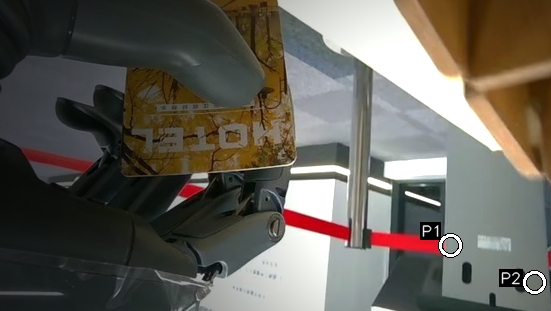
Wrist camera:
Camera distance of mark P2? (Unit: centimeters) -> 80 cm
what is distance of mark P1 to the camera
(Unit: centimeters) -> 91 cm
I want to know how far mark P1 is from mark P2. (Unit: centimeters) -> 16 cm
